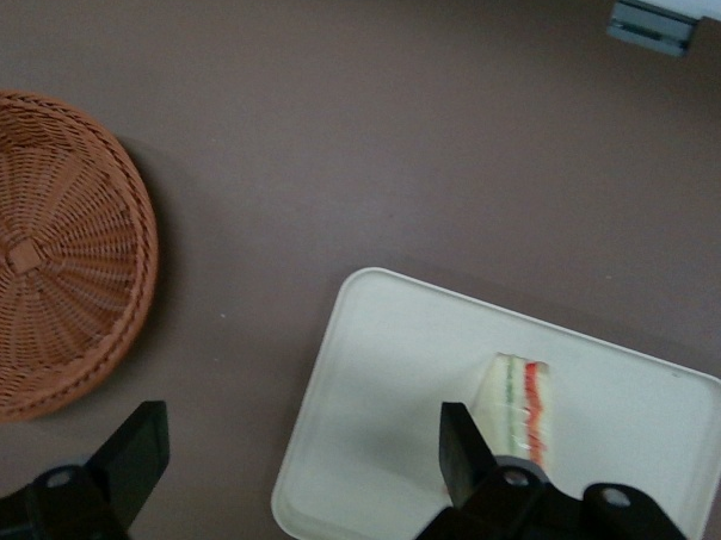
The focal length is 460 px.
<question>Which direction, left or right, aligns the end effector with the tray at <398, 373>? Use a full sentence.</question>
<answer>To bring the tool in line with the tray at <398, 373>, nudge it right.</answer>
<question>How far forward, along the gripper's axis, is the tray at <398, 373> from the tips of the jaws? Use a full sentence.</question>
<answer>The forward distance from the fingertips along the approach axis to the tray at <398, 373> is 26 cm.</answer>
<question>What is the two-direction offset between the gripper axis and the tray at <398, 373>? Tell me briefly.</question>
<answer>Move 7 cm to the right and 10 cm down.</answer>
